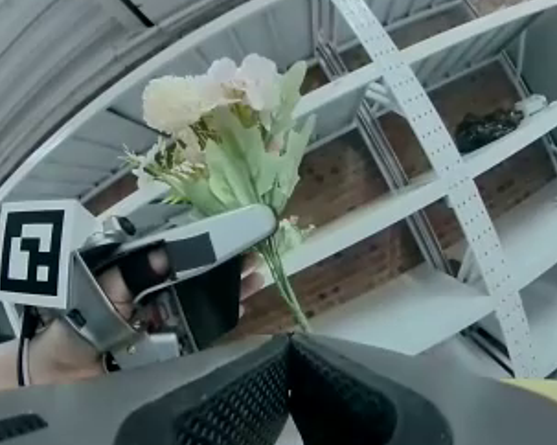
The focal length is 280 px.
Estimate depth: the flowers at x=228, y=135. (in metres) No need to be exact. Its depth is about 0.19 metres.
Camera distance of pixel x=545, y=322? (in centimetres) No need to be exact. Approximately 90 centimetres.
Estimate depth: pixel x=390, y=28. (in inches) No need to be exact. I'd estimate 51 inches.
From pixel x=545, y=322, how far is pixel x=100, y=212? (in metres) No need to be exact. About 2.49 metres, straight-line.
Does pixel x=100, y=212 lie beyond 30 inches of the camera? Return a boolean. True
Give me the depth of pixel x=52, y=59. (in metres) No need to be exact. Pixel x=52, y=59 sits about 1.52 metres away.
